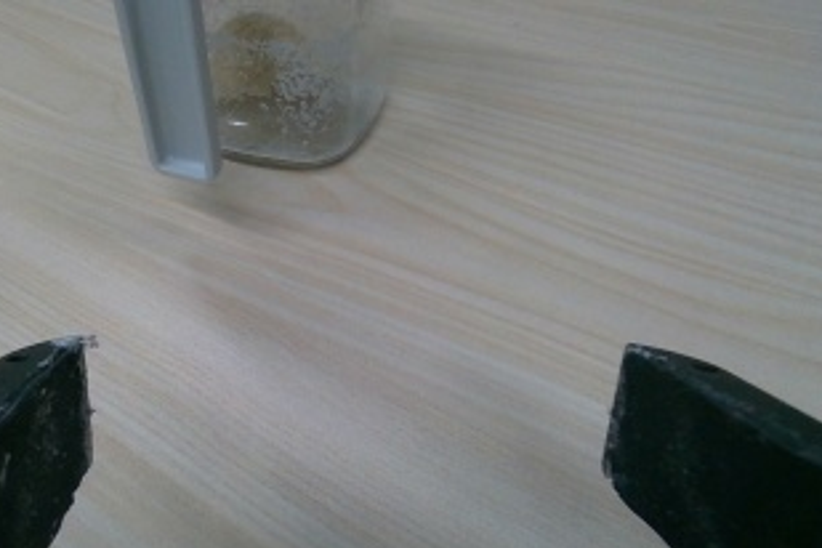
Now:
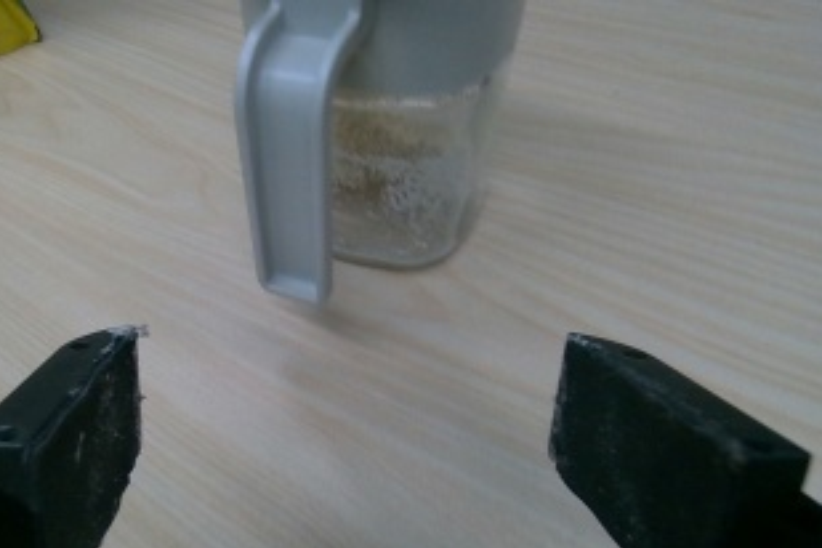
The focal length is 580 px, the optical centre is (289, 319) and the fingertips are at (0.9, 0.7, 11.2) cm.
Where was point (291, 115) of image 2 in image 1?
out of view
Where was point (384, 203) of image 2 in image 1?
[274, 96]
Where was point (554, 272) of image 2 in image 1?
[447, 170]
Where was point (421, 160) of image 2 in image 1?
[303, 43]
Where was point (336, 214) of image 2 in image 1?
[225, 111]
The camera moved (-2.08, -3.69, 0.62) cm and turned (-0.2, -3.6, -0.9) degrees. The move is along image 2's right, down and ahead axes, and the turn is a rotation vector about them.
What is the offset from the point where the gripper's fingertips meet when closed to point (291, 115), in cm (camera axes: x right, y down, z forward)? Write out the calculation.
Match in image 1: out of view, so can't triangulate
Depth: about 13.1 cm
Right of the camera = (x - centre x) * depth / focal length = (291 - 289) * 13.1 / 580 = 0.0 cm
Down from the camera = (y - centre y) * depth / focal length = (115 - 319) * 13.1 / 580 = -4.6 cm
From the fingertips = (right, down, depth) - fingertips = (0.0, -4.6, 13.1) - (0.9, 0.7, 11.2) = (-0.9, -5.3, 1.9) cm
Between the fingers? no
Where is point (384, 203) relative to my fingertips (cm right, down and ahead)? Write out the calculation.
Match in image 1: (274, 96)
Lens distortion: small
Without the rotation = (274, 96) rotated by (0.2, 3.6, 0.9) degrees = (314, 94)
Disparity in y = 94 - 203 = -109 px
Pixels from centre = 94 - 319 = -225 px
Depth = (focal length * move down - pixels from centre * move ahead) / disparity = (580 * (-3.69) - (-225) * 0.62) / (-109) = (-2140.2 - (-139.5)) / (-109) = -2000.7 / (-109) = 18.4 cm
Right of the camera = (x - centre x) * depth / focal length = (384 - 289) * 18.4 / 580 = 3.0 cm
Down from the camera = (y - centre y) * depth / focal length = (203 - 319) * 18.4 / 580 = -3.7 cm
From the fingertips = (right, down, depth) - fingertips = (3.0, -3.7, 18.4) - (0.9, 0.7, 11.2) = (2.1, -4.4, 7.2) cm
Between the fingers? no
